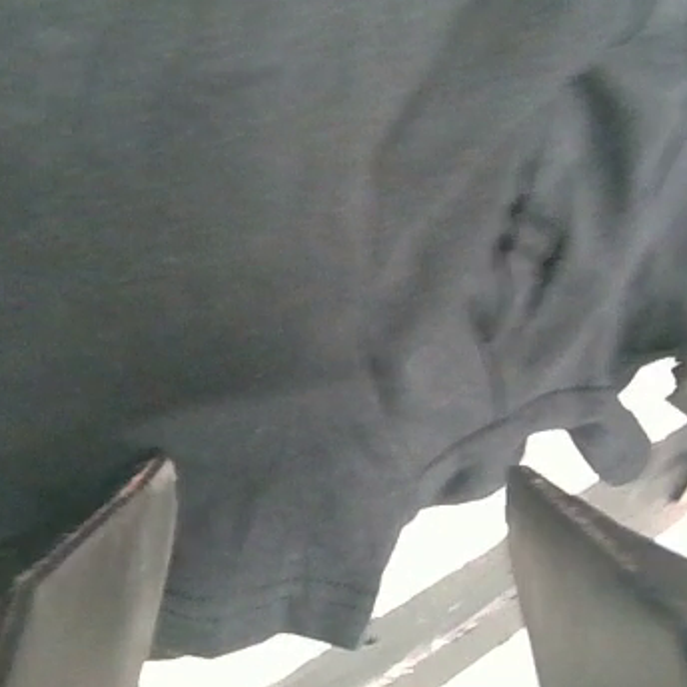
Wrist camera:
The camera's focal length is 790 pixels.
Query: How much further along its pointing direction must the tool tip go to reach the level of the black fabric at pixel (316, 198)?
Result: Something like 2.6 centimeters.
